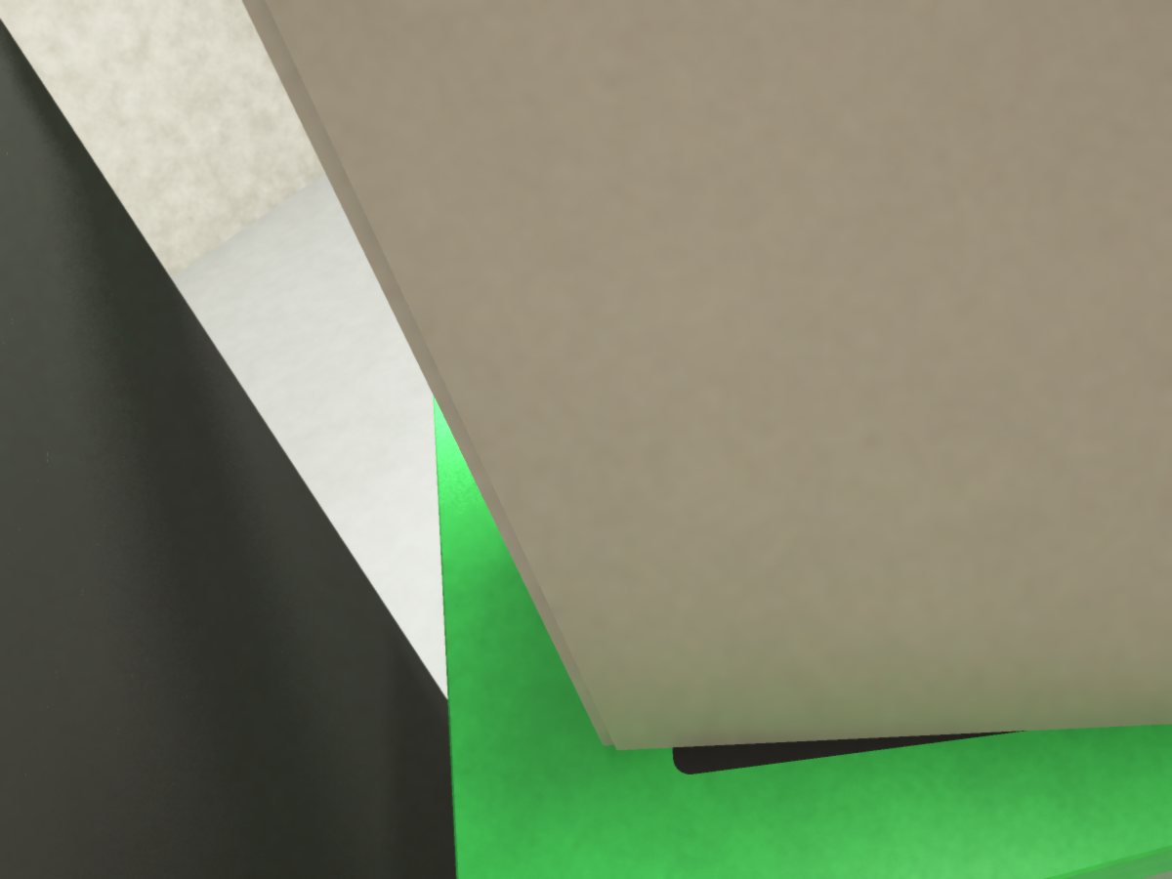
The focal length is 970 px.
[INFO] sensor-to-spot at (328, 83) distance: 309 millimeters
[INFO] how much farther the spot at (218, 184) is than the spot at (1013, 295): 2891 millimeters
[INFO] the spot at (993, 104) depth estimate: 296 millimeters
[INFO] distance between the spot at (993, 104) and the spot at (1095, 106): 30 millimeters
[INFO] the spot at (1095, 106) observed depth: 293 millimeters
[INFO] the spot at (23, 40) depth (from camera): 2700 millimeters
